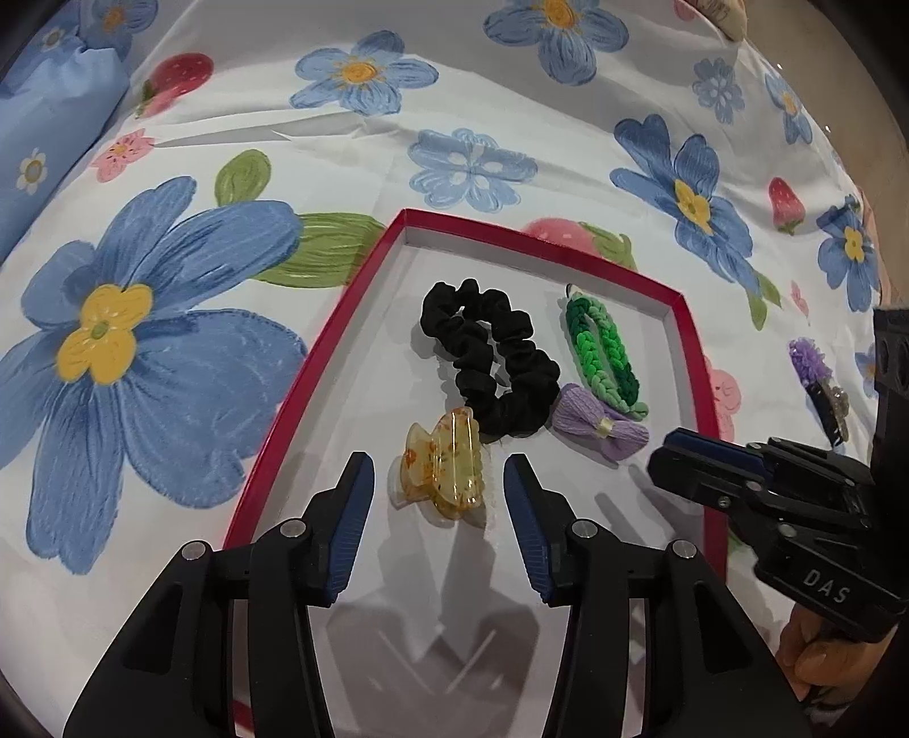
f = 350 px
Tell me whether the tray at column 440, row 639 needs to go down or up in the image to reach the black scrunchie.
up
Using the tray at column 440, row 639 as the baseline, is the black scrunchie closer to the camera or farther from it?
farther
